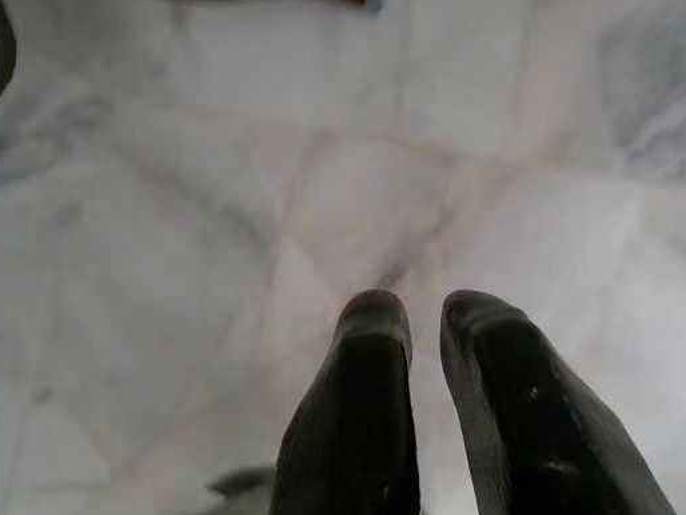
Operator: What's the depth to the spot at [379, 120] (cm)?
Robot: The depth is 72.0cm.
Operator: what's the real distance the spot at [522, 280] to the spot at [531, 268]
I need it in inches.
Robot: Around 0.7in, point to point.
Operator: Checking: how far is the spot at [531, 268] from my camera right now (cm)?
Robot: It's roughly 63.0cm from the lens.
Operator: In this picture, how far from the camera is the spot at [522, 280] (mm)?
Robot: Estimated at 630mm.
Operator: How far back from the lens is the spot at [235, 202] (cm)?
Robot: Close to 77.9cm.
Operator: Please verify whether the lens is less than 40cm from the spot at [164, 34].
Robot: No.
